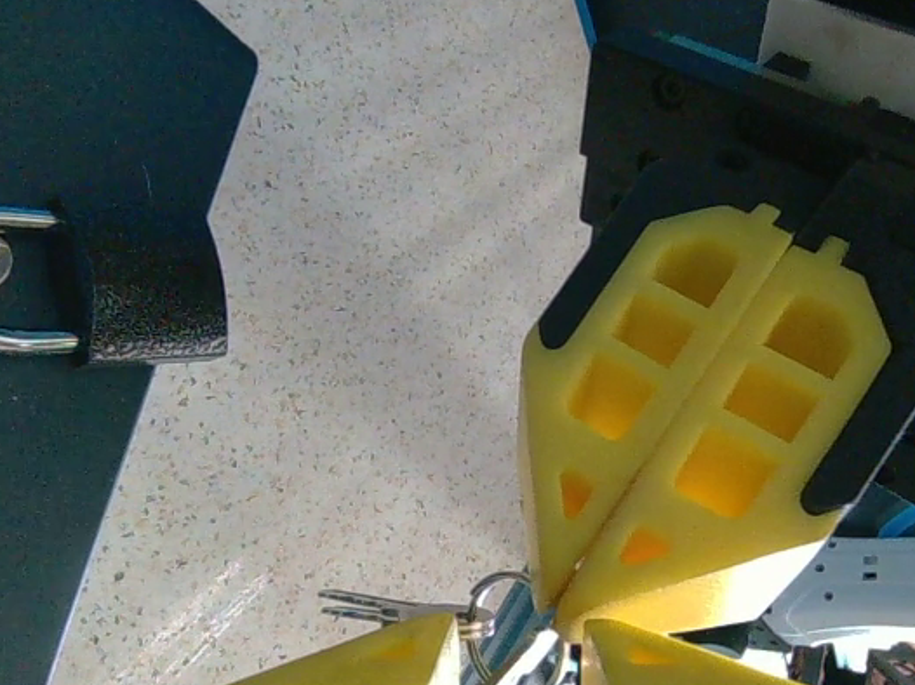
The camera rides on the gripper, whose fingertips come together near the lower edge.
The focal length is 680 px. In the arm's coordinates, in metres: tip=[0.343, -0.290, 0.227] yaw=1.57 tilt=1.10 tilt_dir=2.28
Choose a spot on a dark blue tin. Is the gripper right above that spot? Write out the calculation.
Dark blue tin: at (58, 545)
Spot straight below the gripper: (518, 652)
Error right in the picture ≈ -0.023 m
Error up in the picture ≈ 0.012 m
Picture right, in the arm's axes = (cos(yaw), sin(yaw)) = (cos(1.57), sin(1.57)) = (0.001, 1.000)
Picture up, in the arm's axes = (-sin(yaw), cos(yaw)) = (-1.000, 0.001)
Move = error right × picture right + error up × picture up = -0.023 × (0.001, 1.000) + 0.012 × (-1.000, 0.001) = (-0.012, -0.023) m
Target = tip + move = (0.343, -0.290) + (-0.012, -0.023) = (0.331, -0.313) m
Distance to move = √((-0.012)² + (-0.023)²) = 0.026 m
Lined up (within 0.02 m)? 0.026 ≥ 0.02, so no
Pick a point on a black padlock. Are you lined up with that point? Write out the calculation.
Black padlock: at (150, 299)
Spot straight below the gripper: (518, 652)
Error right in the picture ≈ -0.017 m
Error up in the picture ≈ 0.058 m
Picture right, in the arm's axes = (cos(yaw), sin(yaw)) = (cos(1.57), sin(1.57)) = (0.001, 1.000)
Picture up, in the arm's axes = (-sin(yaw), cos(yaw)) = (-1.000, 0.001)
Move = error right × picture right + error up × picture up = -0.017 × (0.001, 1.000) + 0.058 × (-1.000, 0.001) = (-0.058, -0.017) m
Target = tip + move = (0.343, -0.290) + (-0.058, -0.017) = (0.285, -0.307) m
Distance to move = √((-0.058)² + (-0.017)²) = 0.060 m
Lined up (within 0.02 m)? 0.060 ≥ 0.02, so no
